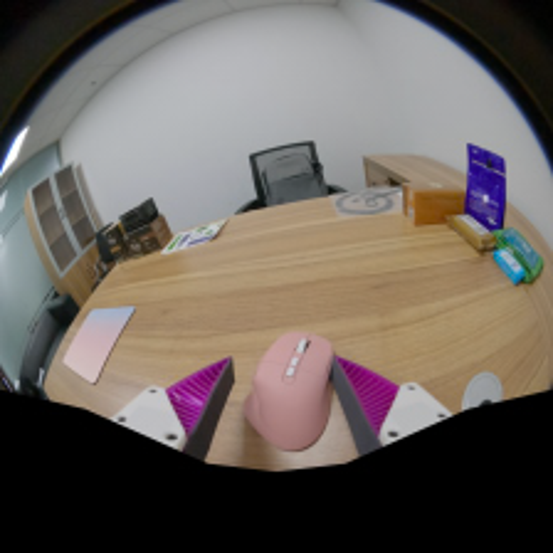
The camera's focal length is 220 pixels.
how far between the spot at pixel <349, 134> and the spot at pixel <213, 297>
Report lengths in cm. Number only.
164.0

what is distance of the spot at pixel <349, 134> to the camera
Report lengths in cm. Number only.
133.7

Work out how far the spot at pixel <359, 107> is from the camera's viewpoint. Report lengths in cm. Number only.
117.6

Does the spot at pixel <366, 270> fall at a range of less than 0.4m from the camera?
Yes

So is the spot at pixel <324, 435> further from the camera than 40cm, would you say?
No

